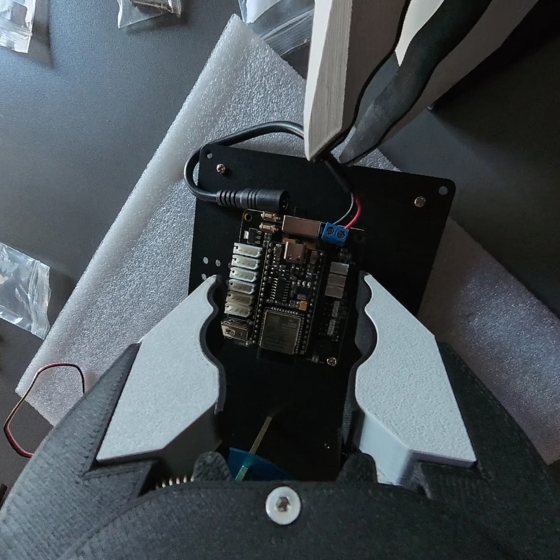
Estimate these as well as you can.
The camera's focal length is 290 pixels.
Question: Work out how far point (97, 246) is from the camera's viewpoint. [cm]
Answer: 20.8cm

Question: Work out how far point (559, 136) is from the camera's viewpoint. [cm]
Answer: 13.2cm

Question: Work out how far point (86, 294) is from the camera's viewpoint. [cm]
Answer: 21.0cm

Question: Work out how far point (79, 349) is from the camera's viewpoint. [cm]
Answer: 22.2cm

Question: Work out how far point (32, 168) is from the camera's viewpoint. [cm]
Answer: 21.1cm

